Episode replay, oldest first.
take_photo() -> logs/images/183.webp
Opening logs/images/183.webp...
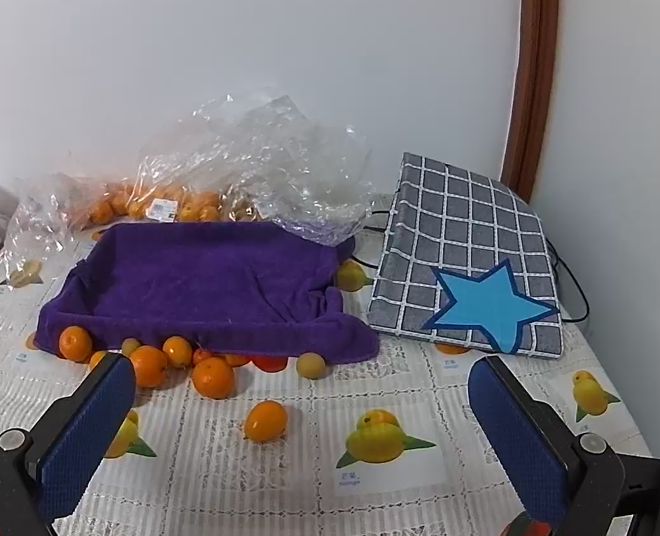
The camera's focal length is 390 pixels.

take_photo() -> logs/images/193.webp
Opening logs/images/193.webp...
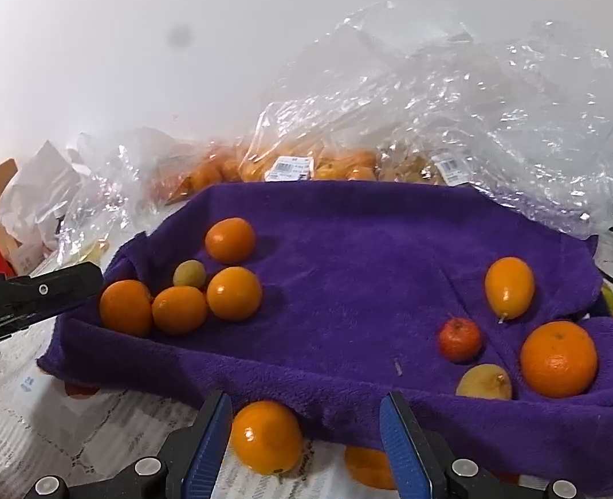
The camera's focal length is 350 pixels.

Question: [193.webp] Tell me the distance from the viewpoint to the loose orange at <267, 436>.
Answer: 12.7 centimetres

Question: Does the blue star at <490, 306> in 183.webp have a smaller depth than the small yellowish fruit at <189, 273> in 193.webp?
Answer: Nope

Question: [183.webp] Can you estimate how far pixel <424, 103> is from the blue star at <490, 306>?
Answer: 40.0 centimetres

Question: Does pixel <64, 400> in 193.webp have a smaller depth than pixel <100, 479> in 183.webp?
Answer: Yep

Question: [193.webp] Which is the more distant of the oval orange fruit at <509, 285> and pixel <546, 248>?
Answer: Pixel <546, 248>

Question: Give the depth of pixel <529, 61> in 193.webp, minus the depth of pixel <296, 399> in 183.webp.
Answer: -17.6 centimetres

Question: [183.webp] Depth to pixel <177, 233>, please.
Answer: 54.1 centimetres

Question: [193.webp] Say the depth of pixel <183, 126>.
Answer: 53.4 centimetres

